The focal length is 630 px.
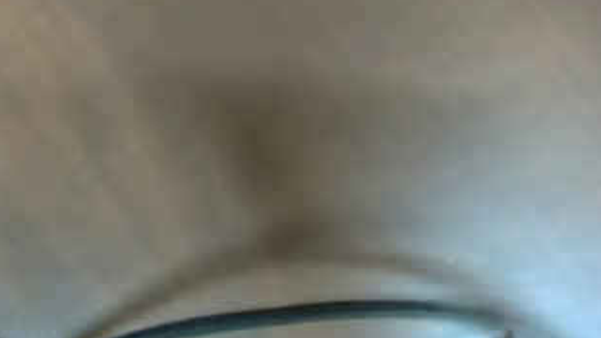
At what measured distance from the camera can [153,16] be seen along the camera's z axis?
0.511ft

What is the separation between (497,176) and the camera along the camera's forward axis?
0.161 metres

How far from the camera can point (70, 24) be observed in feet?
0.510

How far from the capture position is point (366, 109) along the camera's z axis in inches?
6.26

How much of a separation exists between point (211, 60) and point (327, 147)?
0.120 ft

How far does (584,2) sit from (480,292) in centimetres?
7.7

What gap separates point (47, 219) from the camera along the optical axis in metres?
0.158

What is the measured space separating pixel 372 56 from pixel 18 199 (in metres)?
0.097

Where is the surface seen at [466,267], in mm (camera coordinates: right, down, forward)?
(41, 25, 161)

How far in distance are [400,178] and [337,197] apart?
0.055 ft

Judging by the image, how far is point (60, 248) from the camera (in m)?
0.158

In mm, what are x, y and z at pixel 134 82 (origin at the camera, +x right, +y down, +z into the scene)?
(-42, -22, 157)

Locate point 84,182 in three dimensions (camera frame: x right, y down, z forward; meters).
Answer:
(-0.056, 0.003, 0.158)

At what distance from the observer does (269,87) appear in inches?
6.21

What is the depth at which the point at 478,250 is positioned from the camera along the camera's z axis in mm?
161

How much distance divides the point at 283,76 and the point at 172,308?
6.5cm

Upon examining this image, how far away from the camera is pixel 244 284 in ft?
0.525
